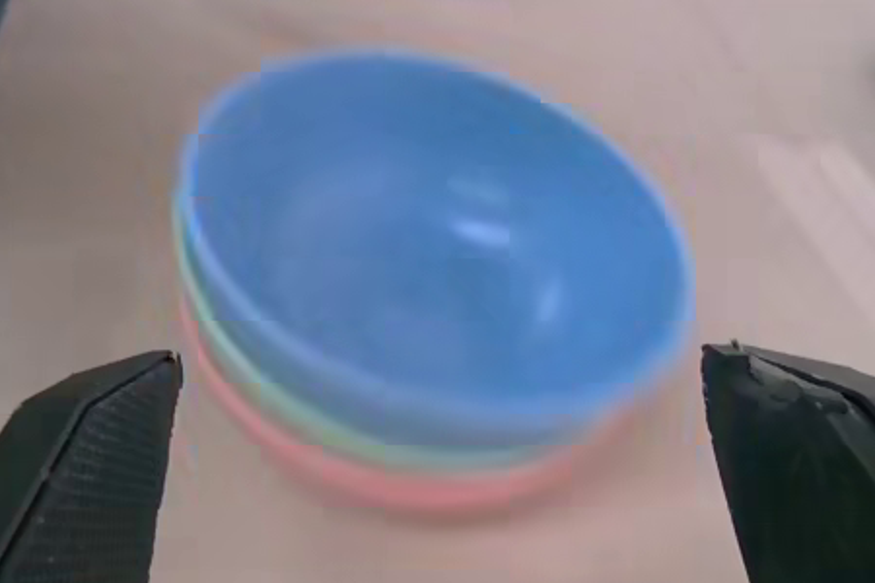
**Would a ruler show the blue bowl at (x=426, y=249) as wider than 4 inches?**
Yep

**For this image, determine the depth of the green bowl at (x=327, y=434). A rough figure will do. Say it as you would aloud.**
Seven inches

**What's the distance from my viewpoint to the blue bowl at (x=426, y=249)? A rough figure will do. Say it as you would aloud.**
Ten inches

